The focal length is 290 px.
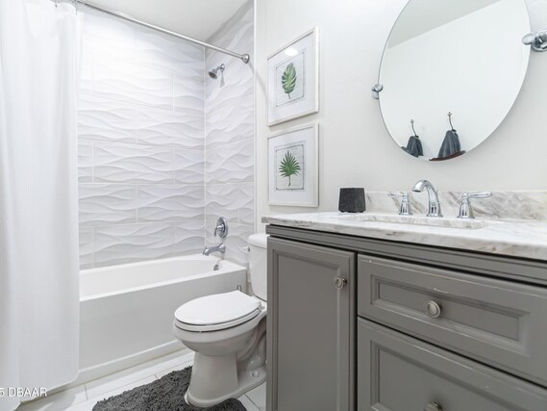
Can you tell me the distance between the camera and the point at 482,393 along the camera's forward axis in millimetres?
549

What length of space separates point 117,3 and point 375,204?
2.35m

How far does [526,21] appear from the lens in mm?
895

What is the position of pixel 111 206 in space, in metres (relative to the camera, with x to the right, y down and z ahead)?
(-1.28, 0.01, 2.27)

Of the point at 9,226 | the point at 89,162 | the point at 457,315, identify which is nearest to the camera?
the point at 457,315

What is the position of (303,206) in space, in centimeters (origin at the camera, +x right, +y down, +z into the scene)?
(17, 1, 167)

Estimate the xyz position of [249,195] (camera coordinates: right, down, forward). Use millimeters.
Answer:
(-180, -72, 2168)

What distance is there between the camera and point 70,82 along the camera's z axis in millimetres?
1462

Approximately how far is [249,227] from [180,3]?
1.73 metres

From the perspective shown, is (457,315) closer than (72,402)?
Yes

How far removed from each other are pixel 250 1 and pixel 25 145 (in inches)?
68.7

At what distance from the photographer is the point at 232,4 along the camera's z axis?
216 cm

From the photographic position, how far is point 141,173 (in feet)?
7.90

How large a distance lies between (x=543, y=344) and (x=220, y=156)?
91.2 inches

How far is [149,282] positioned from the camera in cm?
238

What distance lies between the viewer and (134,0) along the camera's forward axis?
6.84 ft

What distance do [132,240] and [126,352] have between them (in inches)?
37.1

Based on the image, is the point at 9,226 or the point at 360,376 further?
the point at 9,226

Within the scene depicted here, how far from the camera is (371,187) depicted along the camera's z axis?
1.33 metres

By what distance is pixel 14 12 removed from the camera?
1.30 m

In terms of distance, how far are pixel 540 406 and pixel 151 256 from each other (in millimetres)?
2488

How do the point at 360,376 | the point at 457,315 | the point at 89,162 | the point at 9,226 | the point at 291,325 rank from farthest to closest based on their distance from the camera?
1. the point at 89,162
2. the point at 9,226
3. the point at 291,325
4. the point at 360,376
5. the point at 457,315

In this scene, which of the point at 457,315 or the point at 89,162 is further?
the point at 89,162
